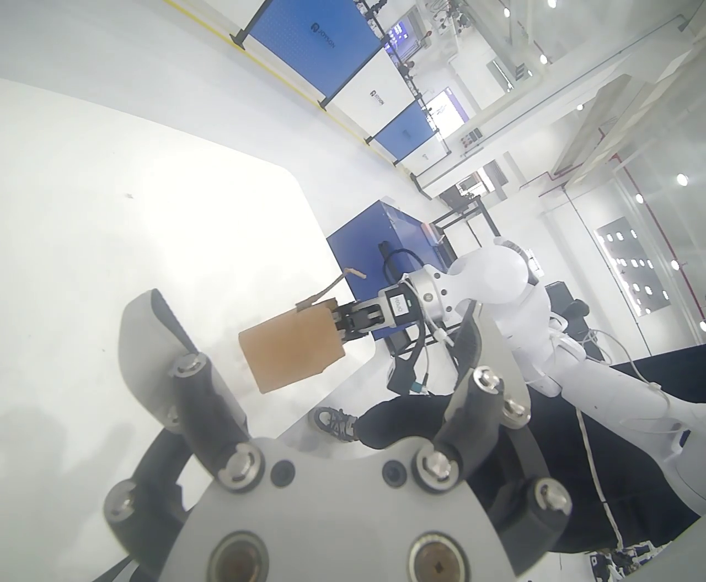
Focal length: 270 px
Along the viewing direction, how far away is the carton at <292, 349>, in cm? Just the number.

32.1

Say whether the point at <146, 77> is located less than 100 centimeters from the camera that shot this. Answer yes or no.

No.

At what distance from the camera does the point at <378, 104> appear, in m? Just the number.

3.926

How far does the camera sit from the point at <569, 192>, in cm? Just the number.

584.0

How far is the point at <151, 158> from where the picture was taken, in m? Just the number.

0.429

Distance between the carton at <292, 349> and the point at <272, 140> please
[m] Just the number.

2.425

